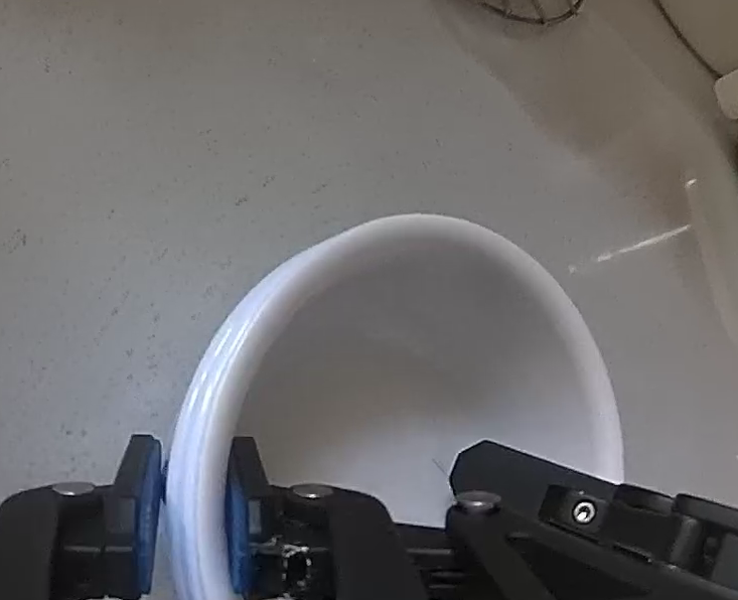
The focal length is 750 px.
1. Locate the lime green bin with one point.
This photo doesn't show any lime green bin.
2. Estimate the real-world distance between the spot at (130, 316) and the pale counter seen at (94, 101).
about 0.065 m
3. Is the spot at (67, 381) in front of the spot at (253, 18), as seen from the camera? True or false?
true
4. Estimate how far from the lens the spot at (526, 127) is.
about 0.313 m
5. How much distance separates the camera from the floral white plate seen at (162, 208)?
No floral white plate in view, so I can't say.
